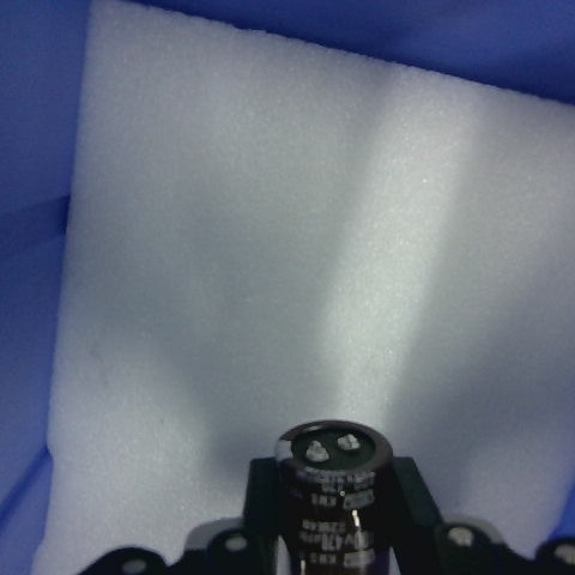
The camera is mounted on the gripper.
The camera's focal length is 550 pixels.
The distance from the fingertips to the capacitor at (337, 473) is 2.7 cm.
